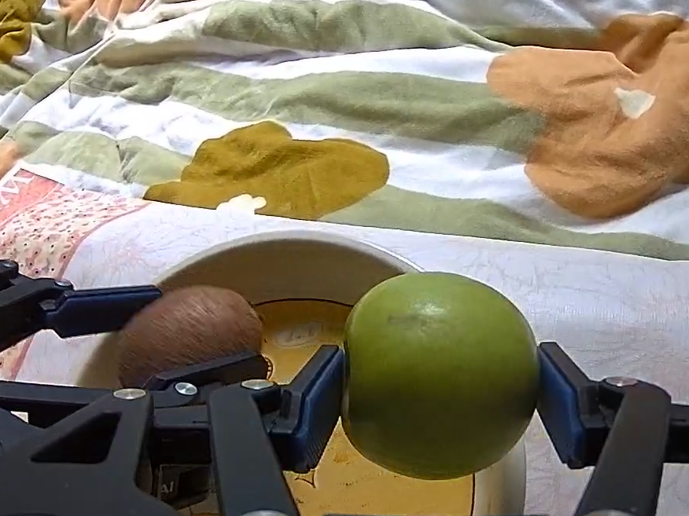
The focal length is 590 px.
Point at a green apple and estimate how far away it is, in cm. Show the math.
Location: (440, 353)
Edge pixels: (347, 373), (538, 378)
Size in pixels = √((538 − 347)² + (378 − 373)²) = 191 px
True size ≈ 4.1 cm
Distance from the camera = focal length × true size ÷ size in pixels = 590 × 4.1 ÷ 191 = 12.7 cm
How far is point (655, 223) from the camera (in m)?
0.466
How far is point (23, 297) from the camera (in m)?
0.174
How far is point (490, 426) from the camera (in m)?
0.117
